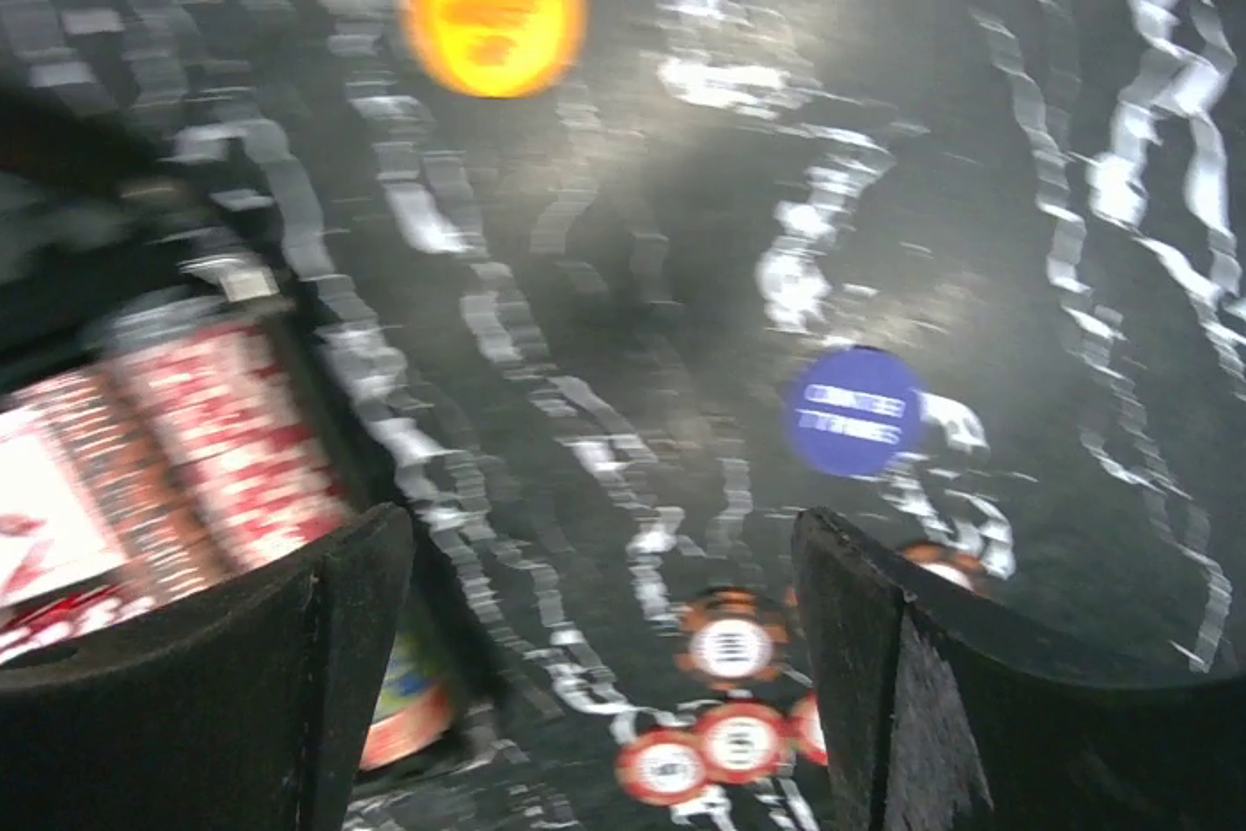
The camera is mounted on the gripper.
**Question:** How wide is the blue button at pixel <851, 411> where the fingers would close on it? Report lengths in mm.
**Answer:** Roughly 47 millimetres

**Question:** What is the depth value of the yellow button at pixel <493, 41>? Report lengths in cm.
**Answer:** Roughly 23.9 centimetres

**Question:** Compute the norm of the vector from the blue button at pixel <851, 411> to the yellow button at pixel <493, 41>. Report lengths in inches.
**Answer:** Roughly 6.7 inches

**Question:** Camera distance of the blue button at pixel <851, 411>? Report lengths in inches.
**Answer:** Roughly 10.6 inches

